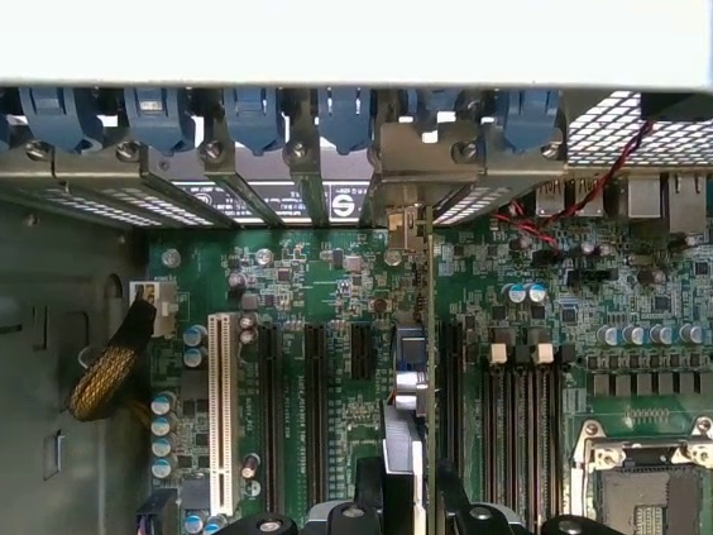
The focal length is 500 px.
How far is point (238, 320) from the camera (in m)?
0.22
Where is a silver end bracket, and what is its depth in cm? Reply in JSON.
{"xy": [417, 156], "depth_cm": 12.0}
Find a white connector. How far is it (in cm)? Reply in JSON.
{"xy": [225, 407], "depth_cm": 21.4}
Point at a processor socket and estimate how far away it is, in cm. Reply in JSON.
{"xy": [651, 497], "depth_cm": 23.2}
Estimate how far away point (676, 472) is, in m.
0.23
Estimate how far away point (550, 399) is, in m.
0.23
